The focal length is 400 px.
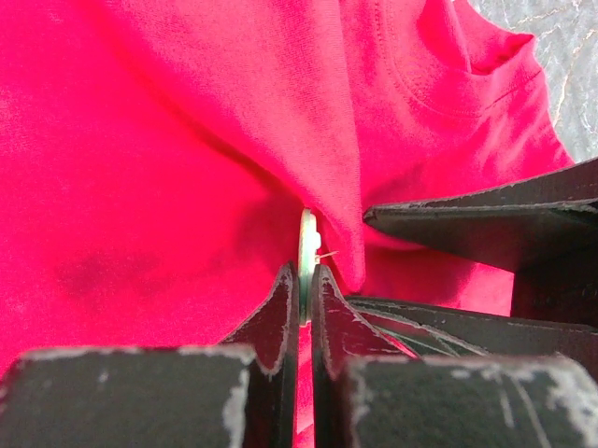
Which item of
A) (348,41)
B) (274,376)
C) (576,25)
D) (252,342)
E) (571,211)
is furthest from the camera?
(576,25)

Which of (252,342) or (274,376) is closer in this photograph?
(274,376)

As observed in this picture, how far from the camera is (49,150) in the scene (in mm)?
119

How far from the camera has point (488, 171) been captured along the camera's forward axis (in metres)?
0.21

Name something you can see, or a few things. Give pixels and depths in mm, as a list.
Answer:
- brooch (307, 245): 135 mm

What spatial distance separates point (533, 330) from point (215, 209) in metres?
0.11

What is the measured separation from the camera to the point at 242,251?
15.1cm

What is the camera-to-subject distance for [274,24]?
0.450 ft

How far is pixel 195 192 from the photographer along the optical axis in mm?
141

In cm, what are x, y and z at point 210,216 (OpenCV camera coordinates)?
(-3.1, -0.3, 14.4)

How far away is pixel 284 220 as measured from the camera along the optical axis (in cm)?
15.7

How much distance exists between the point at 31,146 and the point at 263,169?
0.07 m

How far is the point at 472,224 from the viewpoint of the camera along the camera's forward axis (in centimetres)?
14.8

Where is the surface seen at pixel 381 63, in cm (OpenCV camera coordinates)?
(3.6, -7.0, 17.3)

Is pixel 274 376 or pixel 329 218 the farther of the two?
pixel 329 218

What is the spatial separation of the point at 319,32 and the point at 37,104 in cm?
9.2

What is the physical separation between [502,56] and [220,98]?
0.530 ft

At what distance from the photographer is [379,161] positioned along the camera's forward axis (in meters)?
0.17
